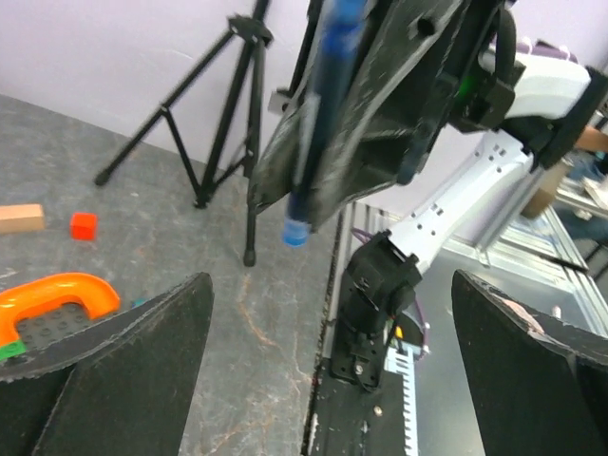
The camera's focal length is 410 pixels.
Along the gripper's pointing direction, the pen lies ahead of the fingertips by 1.5 centimeters.
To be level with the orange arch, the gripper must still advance 13.5 centimeters.
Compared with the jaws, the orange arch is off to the left.
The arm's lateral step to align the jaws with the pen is 0.2 centimeters left.
